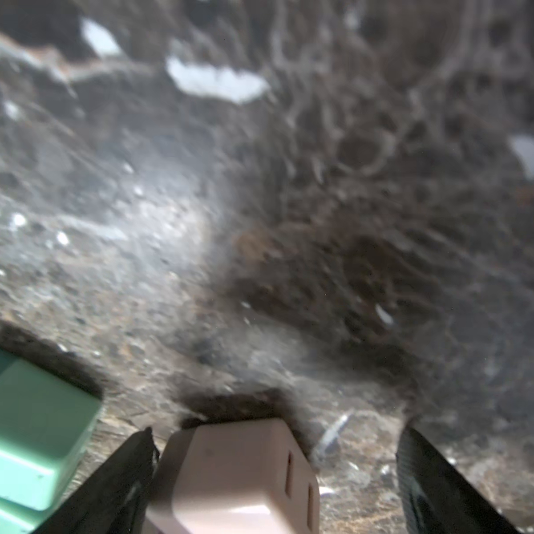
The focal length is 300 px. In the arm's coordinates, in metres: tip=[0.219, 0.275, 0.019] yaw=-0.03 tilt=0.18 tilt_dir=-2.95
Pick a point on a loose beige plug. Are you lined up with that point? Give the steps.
Loose beige plug: at (236, 475)
Spot straight below the gripper: (271, 442)
Offset right in the picture: about -0.009 m
Offset up in the picture: about 0.000 m
Picture right, in the arm's axes = (cos(yaw), sin(yaw)) = (cos(-0.03), sin(-0.03)) = (1.000, -0.030)
Picture up, in the arm's axes = (-sin(yaw), cos(yaw)) = (0.030, 1.000)
Move = offset right * picture right + offset up * picture up = -0.009 * (1.000, -0.030) + 0.000 * (0.030, 1.000) = (-0.009, 0.000) m
Target = tip + move = (0.219, 0.275) + (-0.009, 0.000) = (0.210, 0.275) m
Distance to move = sqrt((-0.009)^2 + 0.000^2) = 0.009 m
Lined up (within 0.02 m)? 0.009 < 0.02, so yes
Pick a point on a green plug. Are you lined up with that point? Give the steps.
Green plug: at (0, 424)
Spot straight below the gripper: (271, 442)
Offset right in the picture: about -0.079 m
Offset up in the picture: about 0.010 m
Picture right, in the arm's axes = (cos(yaw), sin(yaw)) = (cos(-0.03), sin(-0.03)) = (1.000, -0.030)
Picture up, in the arm's axes = (-sin(yaw), cos(yaw)) = (0.030, 1.000)
Move = offset right * picture right + offset up * picture up = -0.079 * (1.000, -0.030) + 0.010 * (0.030, 1.000) = (-0.079, 0.012) m
Target = tip + move = (0.219, 0.275) + (-0.079, 0.012) = (0.140, 0.287) m
Distance to move = sqrt((-0.079)^2 + 0.012^2) = 0.080 m
Lined up (within 0.02 m)? 0.080 >= 0.02, so no
